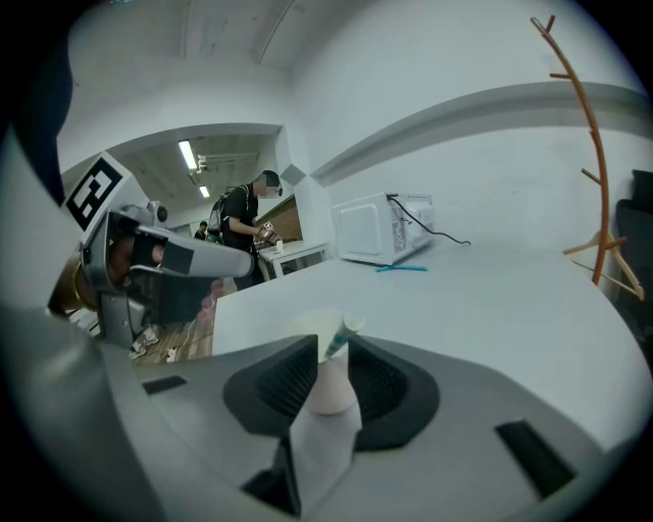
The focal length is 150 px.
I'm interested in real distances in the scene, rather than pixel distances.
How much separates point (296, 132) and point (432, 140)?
1.361 metres

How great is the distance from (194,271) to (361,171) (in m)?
1.345

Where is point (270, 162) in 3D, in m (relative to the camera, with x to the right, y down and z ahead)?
(-1.069, -1.761, 2.434)

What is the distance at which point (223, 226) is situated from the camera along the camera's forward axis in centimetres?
122.1

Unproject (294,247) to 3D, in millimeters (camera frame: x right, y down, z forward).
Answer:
(-359, -123, 1537)

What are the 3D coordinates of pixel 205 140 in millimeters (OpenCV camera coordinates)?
(-2680, -2578, 2281)

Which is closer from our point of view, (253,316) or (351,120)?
(253,316)

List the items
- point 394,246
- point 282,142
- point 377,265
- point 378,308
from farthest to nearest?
point 282,142
point 377,265
point 394,246
point 378,308

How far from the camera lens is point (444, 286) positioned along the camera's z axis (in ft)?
1.068

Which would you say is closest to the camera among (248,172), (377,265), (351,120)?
(377,265)

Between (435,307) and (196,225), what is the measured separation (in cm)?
638.6

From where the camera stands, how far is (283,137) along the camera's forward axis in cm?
140.0

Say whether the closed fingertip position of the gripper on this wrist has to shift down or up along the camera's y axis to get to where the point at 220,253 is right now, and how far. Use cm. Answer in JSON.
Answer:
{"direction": "up", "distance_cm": 5.8}

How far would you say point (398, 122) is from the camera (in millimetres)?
685

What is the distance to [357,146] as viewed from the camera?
985 mm

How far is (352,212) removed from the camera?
0.565m

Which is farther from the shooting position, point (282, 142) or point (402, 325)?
point (282, 142)

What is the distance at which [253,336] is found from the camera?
0.274m

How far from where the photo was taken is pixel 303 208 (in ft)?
5.725

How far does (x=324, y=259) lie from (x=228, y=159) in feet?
11.080

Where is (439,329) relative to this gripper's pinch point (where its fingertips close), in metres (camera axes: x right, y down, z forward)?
(0.186, 0.062, 0.102)

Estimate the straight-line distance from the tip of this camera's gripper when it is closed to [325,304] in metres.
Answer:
0.264

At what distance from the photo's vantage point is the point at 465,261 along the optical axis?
43.4 cm

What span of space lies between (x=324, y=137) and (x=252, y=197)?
2.806 feet

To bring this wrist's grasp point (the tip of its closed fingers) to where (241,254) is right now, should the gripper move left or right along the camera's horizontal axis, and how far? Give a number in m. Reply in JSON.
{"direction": "left", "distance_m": 0.073}

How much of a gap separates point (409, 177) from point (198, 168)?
409.2 cm
